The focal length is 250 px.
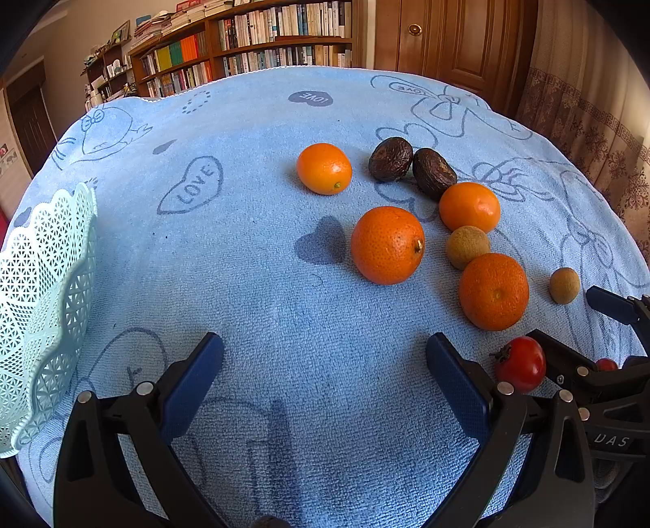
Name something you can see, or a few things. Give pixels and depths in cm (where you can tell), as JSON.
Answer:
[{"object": "mint lattice basket", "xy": [45, 304]}, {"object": "blue towel", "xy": [252, 252], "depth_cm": 14.3}, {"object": "wooden door", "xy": [455, 37]}]

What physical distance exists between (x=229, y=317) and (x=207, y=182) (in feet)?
0.417

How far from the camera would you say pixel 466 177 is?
190mm

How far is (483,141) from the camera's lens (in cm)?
24.5

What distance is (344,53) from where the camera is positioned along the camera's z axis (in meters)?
0.870

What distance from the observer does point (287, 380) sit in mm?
100

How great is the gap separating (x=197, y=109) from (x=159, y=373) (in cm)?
39.7

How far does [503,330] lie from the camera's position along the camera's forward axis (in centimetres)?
11.0

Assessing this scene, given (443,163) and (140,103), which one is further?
(140,103)

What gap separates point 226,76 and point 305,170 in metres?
1.527

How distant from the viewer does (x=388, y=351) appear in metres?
0.108

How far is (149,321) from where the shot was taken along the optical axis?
0.373 ft

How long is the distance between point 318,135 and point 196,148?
132 mm

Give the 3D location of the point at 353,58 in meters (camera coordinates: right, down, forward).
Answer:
(0.146, -0.981, 0.872)

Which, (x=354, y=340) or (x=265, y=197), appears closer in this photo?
(x=354, y=340)

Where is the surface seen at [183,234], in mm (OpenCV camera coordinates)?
(-95, -22, 152)

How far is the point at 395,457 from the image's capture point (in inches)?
3.01

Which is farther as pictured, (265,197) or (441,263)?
(265,197)
